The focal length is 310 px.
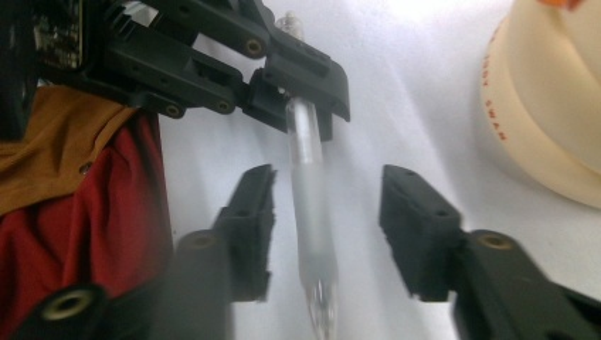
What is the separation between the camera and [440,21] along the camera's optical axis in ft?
0.515

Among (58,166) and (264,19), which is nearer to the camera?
(264,19)

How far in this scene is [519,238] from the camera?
0.130 m

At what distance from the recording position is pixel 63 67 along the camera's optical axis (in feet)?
0.360

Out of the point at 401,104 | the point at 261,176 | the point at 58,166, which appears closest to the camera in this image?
the point at 261,176

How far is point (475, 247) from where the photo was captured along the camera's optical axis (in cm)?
6.6

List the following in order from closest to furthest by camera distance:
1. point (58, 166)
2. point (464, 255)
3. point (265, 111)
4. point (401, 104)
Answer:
point (464, 255) → point (265, 111) → point (401, 104) → point (58, 166)

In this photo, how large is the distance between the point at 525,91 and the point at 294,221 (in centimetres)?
11.1

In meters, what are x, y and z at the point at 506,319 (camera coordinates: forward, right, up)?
(0.049, 0.033, -0.024)

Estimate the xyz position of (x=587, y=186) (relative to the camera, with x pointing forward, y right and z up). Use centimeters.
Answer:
(10.6, 10.0, -0.5)

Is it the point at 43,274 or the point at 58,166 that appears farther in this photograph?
the point at 58,166

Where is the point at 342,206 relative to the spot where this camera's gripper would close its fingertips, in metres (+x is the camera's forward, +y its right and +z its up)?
(0.042, 0.013, -0.010)

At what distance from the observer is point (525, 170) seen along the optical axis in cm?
13.4

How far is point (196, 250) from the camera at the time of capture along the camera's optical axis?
6.7cm

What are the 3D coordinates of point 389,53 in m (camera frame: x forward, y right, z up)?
(0.162, 0.047, 0.062)

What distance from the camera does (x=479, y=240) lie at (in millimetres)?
68

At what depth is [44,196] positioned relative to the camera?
10.70 inches

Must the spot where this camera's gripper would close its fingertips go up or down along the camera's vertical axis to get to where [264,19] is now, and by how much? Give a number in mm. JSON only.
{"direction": "up", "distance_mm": 60}

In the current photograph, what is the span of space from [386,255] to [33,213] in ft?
0.983

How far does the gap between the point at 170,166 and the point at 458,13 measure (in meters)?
0.181

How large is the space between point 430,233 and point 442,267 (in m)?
0.011

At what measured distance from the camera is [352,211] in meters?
0.153

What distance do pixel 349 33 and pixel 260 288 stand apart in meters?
0.146

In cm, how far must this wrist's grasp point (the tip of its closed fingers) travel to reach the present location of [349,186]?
4.6

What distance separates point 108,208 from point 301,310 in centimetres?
19.9

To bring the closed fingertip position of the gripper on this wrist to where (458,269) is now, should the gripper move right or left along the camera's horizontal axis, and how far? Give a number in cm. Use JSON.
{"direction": "right", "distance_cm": 2.7}

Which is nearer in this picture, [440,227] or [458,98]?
[440,227]
